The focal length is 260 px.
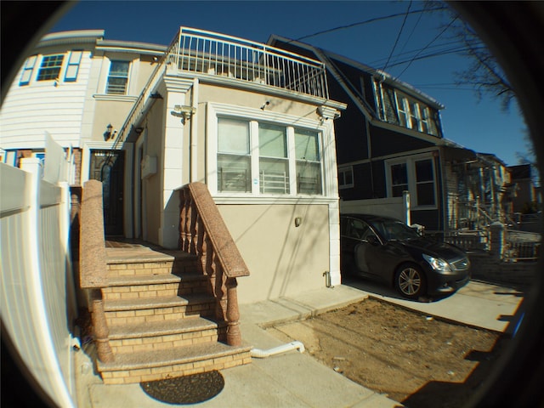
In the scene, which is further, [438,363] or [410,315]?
[410,315]

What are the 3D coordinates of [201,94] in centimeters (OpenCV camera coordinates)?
(-140, -216, 512)

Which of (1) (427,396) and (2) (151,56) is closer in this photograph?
(1) (427,396)

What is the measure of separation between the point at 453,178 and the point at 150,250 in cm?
1154

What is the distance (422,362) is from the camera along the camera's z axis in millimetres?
3227

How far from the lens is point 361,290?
5.95 metres

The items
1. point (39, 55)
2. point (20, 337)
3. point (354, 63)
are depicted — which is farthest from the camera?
point (354, 63)

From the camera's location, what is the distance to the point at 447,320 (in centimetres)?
435

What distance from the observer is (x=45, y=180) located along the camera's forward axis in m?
2.94

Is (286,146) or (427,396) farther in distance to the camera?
(286,146)

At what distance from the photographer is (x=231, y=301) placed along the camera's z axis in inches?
120

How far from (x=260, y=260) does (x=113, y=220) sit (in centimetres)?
544

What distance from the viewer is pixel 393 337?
3910 millimetres

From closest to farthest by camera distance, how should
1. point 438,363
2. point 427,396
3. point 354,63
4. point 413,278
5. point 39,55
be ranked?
point 427,396, point 438,363, point 413,278, point 39,55, point 354,63

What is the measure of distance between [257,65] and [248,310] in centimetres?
546

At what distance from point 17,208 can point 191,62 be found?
5.34 meters

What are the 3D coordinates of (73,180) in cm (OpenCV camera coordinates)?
(-550, -65, 718)

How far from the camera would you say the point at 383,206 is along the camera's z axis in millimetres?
9508

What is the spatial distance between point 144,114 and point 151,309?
529 cm

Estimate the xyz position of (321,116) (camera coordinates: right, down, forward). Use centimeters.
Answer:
(124, -219, 645)

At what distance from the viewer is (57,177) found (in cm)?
420

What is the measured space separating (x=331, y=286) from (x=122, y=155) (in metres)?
7.51

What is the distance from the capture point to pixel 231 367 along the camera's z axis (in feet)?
9.37
